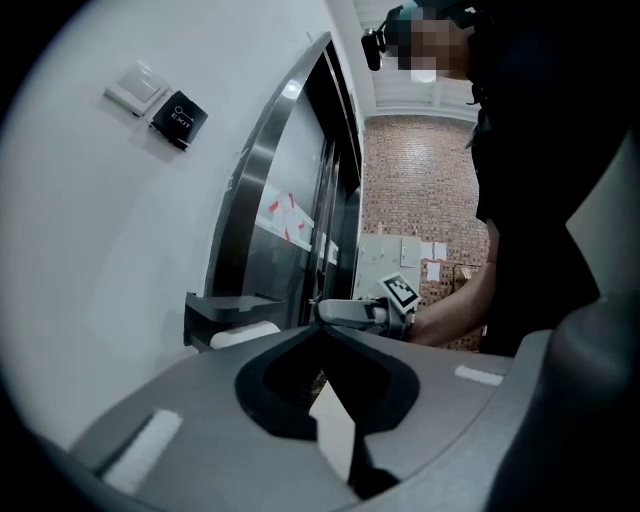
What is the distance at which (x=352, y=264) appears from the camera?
164.5 centimetres
